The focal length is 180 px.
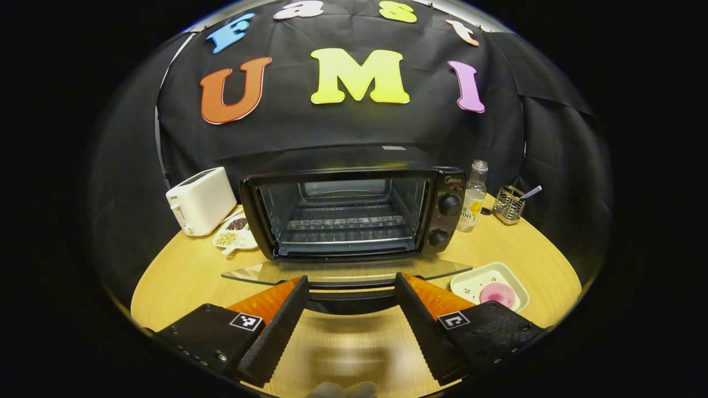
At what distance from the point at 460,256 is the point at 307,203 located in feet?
1.21

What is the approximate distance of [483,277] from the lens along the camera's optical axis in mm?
230

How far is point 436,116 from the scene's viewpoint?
549 mm

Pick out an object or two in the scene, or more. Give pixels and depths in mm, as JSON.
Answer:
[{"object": "electric oven", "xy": [346, 214], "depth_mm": 384}, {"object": "bottle", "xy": [473, 197], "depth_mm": 319}, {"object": "toaster", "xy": [201, 200], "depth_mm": 333}]

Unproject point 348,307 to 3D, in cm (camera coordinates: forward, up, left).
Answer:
(12.5, -10.3, 0.5)

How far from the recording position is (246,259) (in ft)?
0.98

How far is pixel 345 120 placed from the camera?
0.54m

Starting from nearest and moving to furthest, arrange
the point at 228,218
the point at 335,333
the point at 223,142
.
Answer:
the point at 335,333, the point at 228,218, the point at 223,142

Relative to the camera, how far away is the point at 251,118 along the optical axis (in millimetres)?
488

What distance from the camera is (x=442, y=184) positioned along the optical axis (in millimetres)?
220

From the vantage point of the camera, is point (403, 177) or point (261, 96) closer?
point (403, 177)

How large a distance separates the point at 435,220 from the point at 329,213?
227 mm

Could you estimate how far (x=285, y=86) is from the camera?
468 millimetres

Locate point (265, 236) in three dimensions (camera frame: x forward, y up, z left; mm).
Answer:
(256, -67, 141)

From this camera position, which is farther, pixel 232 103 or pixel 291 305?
pixel 232 103

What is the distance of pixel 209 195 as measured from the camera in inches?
14.48

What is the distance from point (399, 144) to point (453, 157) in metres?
0.24

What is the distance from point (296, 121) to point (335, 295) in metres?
0.57
